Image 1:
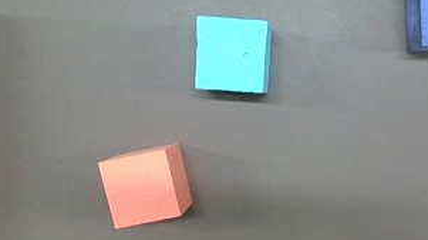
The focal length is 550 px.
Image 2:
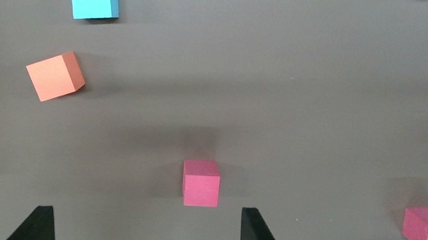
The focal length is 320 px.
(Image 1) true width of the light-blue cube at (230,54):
0.059 meters
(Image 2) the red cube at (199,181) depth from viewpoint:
0.532 meters
